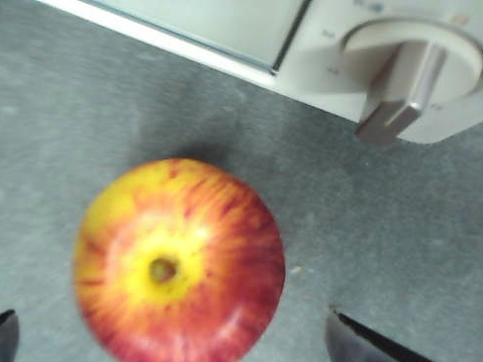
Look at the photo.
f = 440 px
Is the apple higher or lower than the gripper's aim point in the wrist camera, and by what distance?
Up 1.7 centimetres.

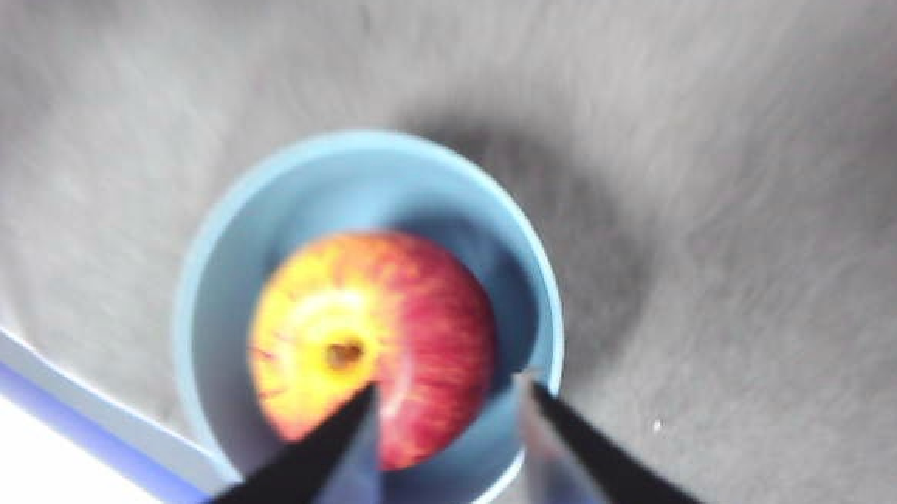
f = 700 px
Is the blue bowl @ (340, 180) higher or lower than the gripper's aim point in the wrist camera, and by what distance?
Up 1.5 centimetres.

